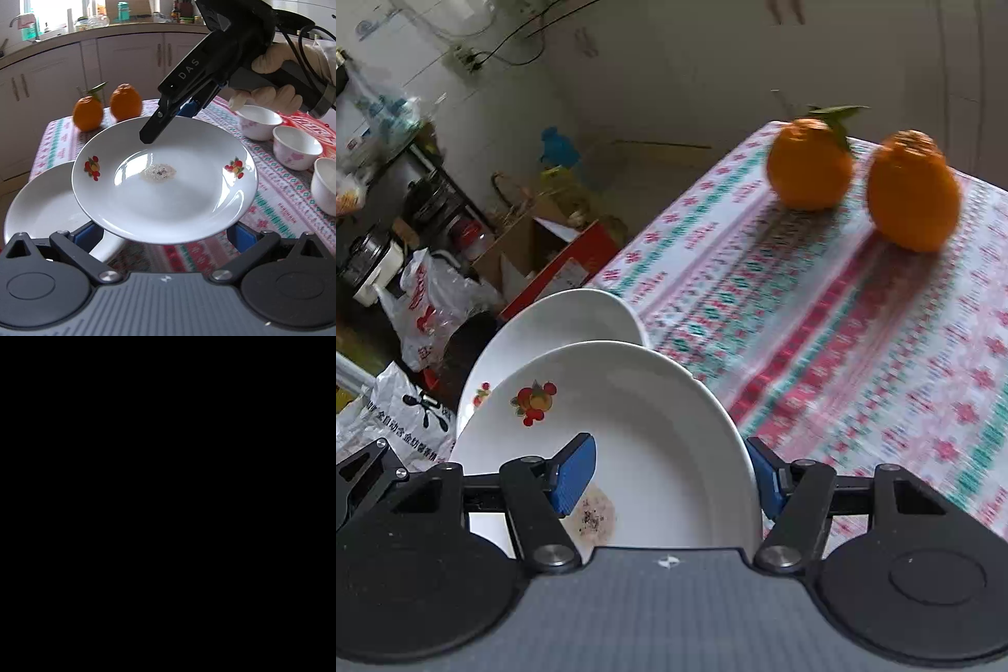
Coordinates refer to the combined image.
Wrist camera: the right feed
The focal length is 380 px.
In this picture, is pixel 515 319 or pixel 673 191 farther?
pixel 673 191

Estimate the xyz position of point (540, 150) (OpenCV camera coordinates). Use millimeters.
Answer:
(-590, -841, 1522)

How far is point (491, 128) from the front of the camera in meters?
1.34

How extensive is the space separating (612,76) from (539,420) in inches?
58.69

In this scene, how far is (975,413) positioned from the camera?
17.8 cm

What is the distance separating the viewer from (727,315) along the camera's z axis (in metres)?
0.29

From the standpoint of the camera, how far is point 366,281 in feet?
3.18

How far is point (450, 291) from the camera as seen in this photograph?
1053 mm

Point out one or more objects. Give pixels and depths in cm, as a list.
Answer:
- patterned cloth [888, 362]: 22.0 cm

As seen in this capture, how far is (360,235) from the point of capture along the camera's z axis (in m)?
1.04

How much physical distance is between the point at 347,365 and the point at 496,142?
1.11 metres

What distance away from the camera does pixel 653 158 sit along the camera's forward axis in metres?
1.53

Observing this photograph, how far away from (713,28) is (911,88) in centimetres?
54.7

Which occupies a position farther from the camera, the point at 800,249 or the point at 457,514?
the point at 800,249

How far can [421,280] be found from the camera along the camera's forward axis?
0.99 m

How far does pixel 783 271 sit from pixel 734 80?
0.96 meters

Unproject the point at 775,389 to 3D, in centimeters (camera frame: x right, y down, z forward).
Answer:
(6.7, 3.4, 24.0)

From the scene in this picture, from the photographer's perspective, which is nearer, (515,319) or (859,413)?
(859,413)
